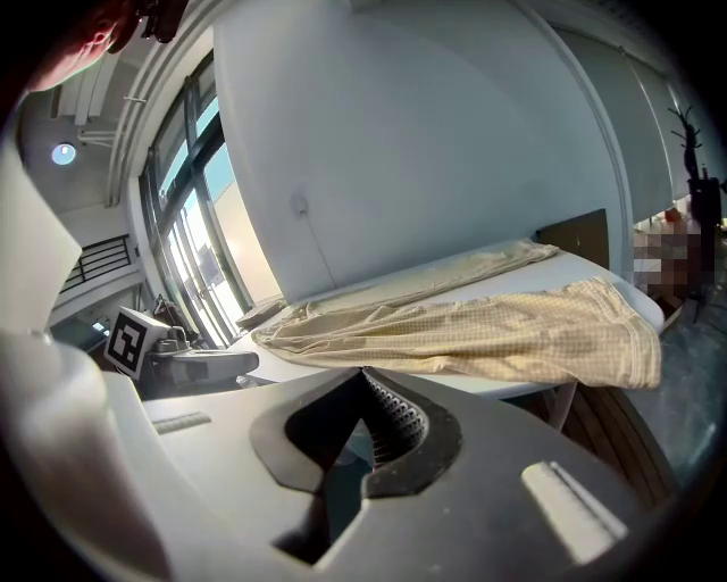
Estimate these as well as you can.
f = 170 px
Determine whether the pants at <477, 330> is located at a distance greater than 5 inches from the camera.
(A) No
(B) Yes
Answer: (B) Yes
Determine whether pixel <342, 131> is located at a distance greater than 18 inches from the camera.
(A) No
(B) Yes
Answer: (B) Yes
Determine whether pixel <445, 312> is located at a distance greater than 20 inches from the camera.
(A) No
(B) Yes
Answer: (A) No
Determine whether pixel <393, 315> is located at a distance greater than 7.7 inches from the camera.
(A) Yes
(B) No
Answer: (A) Yes
